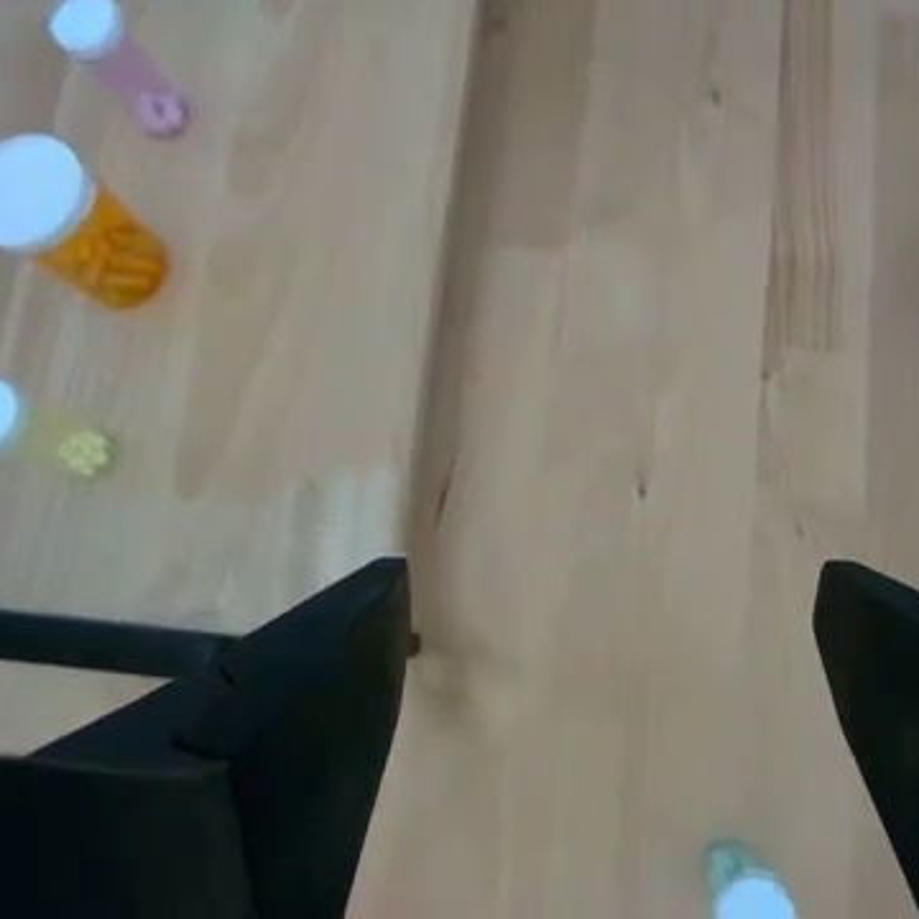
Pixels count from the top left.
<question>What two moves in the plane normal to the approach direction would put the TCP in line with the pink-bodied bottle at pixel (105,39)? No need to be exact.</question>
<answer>left 18cm, then up 10cm</answer>
